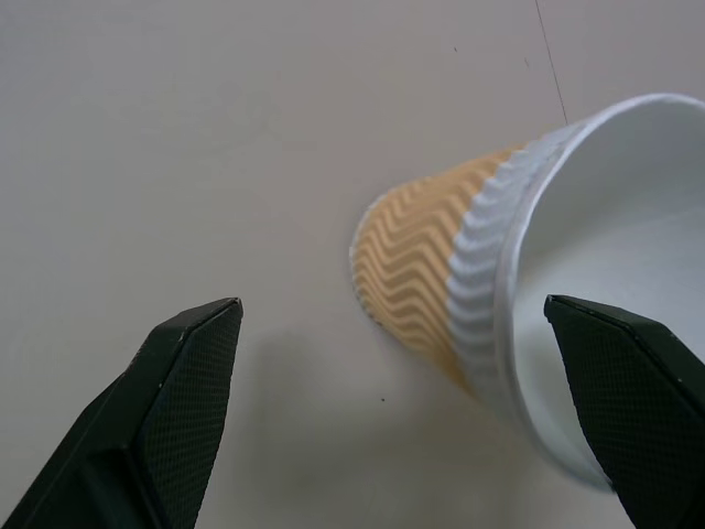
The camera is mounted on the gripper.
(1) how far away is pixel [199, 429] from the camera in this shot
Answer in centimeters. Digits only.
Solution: 7.5
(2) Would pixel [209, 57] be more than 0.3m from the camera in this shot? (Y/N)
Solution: N
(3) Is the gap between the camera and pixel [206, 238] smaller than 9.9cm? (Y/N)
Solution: N
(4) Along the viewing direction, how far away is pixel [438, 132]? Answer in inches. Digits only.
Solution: 7.3
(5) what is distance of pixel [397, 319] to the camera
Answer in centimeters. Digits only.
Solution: 13.2
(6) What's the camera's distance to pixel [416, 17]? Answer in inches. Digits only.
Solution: 7.2
